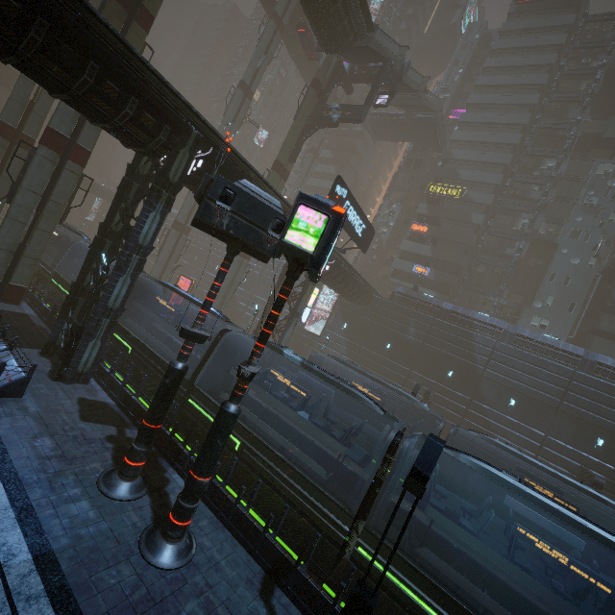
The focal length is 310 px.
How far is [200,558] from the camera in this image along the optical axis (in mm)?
7938

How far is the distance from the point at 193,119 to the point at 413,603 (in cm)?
1759

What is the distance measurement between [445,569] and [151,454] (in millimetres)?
9731

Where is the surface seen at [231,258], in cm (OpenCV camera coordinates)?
(-228, -145, 917)

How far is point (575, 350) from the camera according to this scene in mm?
26781

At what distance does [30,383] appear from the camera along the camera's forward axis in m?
11.8

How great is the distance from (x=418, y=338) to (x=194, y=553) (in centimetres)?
2863

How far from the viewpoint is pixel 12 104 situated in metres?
22.4

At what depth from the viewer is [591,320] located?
37.1 m

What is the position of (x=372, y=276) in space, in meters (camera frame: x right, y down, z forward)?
(10.37, -4.99, 49.16)

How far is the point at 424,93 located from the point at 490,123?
14379 millimetres

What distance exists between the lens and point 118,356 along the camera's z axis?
15.0m

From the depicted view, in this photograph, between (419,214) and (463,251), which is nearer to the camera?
(463,251)

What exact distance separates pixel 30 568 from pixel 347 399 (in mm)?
13288

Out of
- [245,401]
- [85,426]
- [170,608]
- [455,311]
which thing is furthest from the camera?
[455,311]

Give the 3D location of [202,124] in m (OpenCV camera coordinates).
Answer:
(-4.32, -7.52, 12.62)

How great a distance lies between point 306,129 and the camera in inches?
1208

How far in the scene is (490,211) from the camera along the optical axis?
143ft

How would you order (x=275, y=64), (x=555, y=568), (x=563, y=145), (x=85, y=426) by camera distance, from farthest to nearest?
(x=275, y=64)
(x=563, y=145)
(x=85, y=426)
(x=555, y=568)

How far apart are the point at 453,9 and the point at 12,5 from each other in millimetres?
77745

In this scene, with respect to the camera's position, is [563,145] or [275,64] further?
[275,64]

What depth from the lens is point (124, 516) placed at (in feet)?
26.7

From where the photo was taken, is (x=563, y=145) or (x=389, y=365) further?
(x=563, y=145)
